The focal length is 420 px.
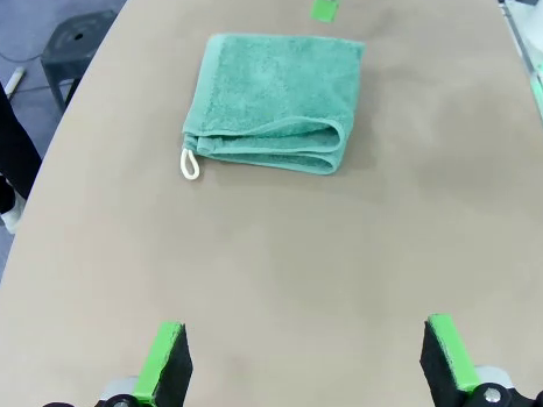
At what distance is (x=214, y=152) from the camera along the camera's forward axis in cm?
42.4

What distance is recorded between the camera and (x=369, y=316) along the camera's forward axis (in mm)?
349

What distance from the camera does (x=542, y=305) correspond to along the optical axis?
0.337 m

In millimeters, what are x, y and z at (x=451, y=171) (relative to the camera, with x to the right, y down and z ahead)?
(187, -34, 414)

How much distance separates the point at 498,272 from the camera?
0.358 m

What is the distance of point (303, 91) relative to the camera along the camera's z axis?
442mm

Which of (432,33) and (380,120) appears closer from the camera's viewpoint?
(380,120)

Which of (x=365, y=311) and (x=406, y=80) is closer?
(x=365, y=311)

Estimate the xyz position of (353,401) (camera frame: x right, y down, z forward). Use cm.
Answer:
(6.5, 16.3, 31.6)

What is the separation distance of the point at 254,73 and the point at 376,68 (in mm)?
152

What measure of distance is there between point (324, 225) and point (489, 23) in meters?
0.423

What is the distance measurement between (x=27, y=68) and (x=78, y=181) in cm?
193.7

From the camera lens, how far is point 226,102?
0.451 metres

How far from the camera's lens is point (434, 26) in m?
0.530

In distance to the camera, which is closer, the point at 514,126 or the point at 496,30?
the point at 514,126

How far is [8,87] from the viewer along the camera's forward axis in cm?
179.2

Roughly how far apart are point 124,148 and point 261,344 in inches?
10.40

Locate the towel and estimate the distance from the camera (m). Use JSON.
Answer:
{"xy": [274, 101], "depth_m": 0.440}
